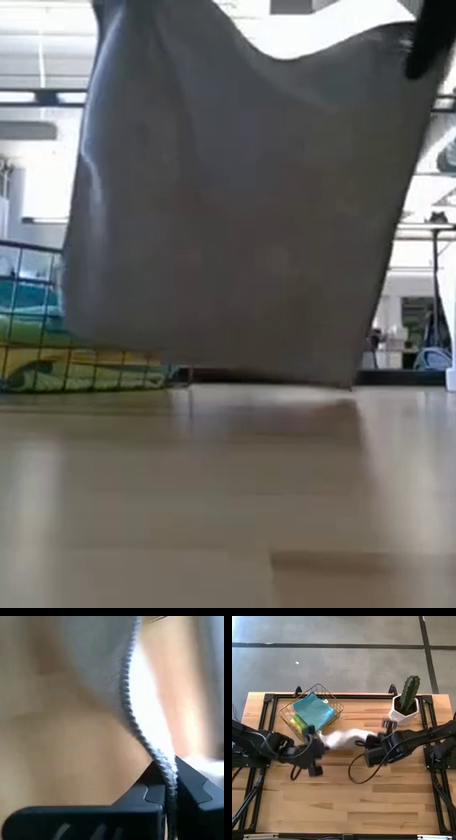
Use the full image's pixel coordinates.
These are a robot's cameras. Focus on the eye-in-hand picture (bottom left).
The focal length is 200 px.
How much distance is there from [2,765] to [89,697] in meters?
0.15

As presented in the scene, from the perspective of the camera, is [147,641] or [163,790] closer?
[163,790]

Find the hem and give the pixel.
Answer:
(132, 715)

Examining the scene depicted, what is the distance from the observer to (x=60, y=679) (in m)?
0.33

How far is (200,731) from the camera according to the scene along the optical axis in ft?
1.53

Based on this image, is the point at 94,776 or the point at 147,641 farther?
the point at 147,641

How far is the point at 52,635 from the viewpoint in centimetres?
32.1

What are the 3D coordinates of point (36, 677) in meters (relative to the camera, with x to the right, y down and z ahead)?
(-0.105, -0.072, 0.312)

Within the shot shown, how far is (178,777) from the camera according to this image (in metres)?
0.07

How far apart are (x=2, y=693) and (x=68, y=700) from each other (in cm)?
8.3

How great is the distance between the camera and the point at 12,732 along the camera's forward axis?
0.981 feet

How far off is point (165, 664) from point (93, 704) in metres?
0.18

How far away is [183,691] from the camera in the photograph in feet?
1.45

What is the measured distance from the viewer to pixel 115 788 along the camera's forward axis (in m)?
0.36

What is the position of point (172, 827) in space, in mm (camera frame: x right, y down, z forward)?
(25, 41, 80)

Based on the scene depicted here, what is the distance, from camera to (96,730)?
35.0 centimetres

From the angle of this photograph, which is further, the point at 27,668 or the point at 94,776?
the point at 94,776

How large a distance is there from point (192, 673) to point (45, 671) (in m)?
0.32
